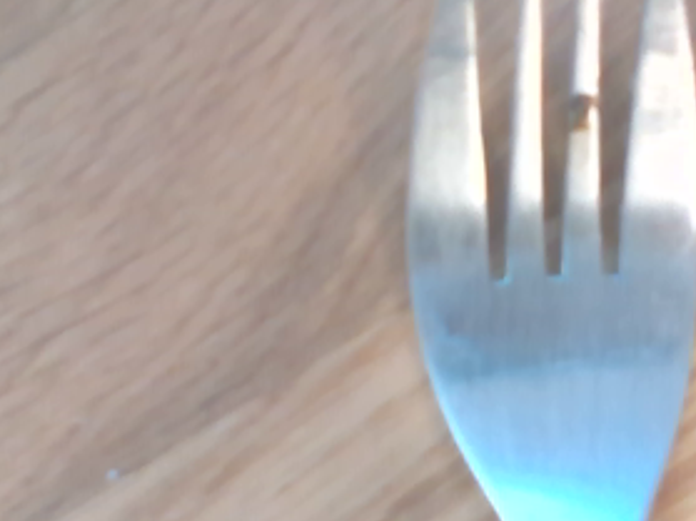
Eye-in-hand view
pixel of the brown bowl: Can't see any brown bowl.
pixel 120,8 range from camera: 0.15 m.
measured depth of pixel 78,337: 0.14 m.
